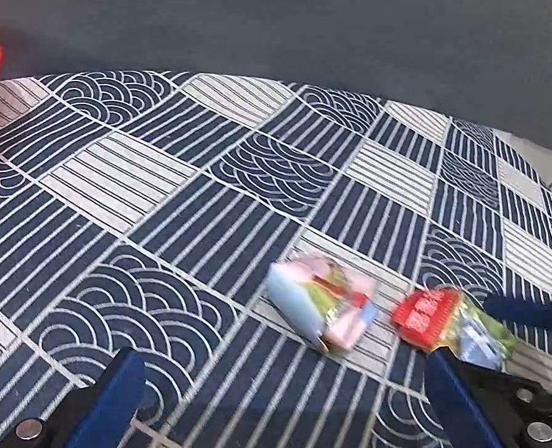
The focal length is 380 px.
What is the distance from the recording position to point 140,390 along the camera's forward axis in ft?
0.342

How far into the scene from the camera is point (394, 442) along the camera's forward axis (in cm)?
14.6

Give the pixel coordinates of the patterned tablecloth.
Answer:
(187, 220)

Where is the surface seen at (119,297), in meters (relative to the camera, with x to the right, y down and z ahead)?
(-0.073, 0.033, 0.165)

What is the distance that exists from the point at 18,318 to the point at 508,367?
10.54 inches

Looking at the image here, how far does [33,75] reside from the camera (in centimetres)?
26.4

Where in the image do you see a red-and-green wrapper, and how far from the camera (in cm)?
(453, 326), 17.9 cm

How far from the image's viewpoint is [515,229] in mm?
310

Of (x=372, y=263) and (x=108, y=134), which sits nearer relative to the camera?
(x=372, y=263)

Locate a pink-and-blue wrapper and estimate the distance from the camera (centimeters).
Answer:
(323,301), 16.1 centimeters

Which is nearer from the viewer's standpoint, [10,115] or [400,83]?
[10,115]

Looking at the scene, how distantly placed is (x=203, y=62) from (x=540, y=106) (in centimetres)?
50.3

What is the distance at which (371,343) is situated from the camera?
184mm

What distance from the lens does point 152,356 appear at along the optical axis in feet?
0.491

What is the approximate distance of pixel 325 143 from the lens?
1.018 feet

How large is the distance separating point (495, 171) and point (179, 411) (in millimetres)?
412

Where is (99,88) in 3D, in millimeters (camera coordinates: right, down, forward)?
(-143, -112, 275)

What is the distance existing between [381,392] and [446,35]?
14.65 inches

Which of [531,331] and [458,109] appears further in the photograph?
[458,109]

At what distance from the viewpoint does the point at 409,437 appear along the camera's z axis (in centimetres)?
14.9
